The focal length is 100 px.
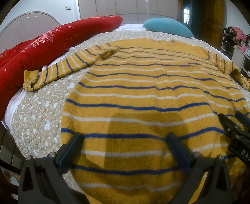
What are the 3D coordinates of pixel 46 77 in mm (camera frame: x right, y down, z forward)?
(-229, -73, 216)

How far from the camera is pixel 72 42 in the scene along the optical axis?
40.4 centimetres

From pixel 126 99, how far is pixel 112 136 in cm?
5.6

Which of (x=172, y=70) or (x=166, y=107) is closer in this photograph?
(x=166, y=107)

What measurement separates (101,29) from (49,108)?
27.74 inches

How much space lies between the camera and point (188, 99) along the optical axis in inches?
4.98

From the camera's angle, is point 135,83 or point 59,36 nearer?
point 135,83

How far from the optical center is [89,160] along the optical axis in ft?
0.283

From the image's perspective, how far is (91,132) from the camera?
0.104m

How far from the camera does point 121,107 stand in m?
0.127

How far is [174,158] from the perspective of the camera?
0.076 metres

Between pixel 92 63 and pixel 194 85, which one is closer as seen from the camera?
pixel 194 85

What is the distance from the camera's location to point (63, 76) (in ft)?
0.707

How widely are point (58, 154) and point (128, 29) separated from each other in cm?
101.4

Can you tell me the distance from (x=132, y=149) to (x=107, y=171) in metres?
0.035

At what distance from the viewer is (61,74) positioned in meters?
0.216

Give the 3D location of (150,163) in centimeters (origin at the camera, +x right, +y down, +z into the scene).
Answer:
(2.5, 5.9, 8.1)
